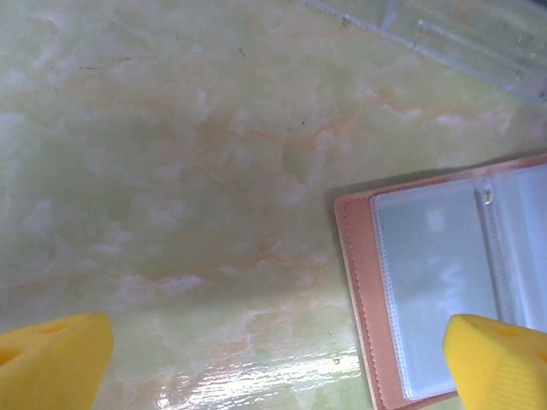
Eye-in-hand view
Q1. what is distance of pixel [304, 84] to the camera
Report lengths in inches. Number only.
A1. 6

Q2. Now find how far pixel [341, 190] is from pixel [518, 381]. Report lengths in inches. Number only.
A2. 4

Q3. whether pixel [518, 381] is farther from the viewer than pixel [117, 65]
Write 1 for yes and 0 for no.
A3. 0

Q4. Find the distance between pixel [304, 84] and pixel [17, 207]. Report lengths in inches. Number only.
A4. 5

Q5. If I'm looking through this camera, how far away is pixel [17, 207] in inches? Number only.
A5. 5

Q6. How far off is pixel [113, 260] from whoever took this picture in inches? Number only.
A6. 6

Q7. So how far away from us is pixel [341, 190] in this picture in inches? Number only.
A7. 6

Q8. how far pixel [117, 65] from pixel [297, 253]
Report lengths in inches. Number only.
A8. 5

